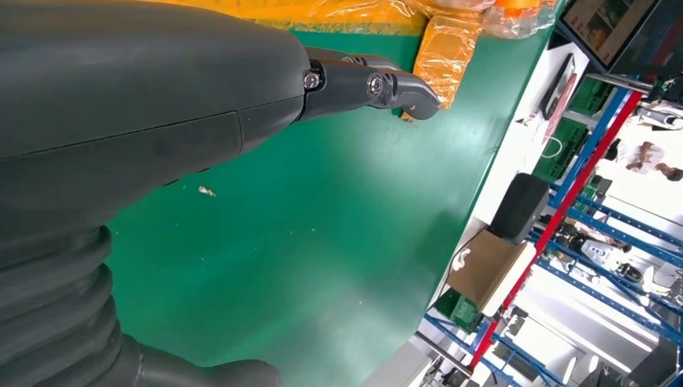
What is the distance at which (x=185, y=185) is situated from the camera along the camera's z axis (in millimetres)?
255
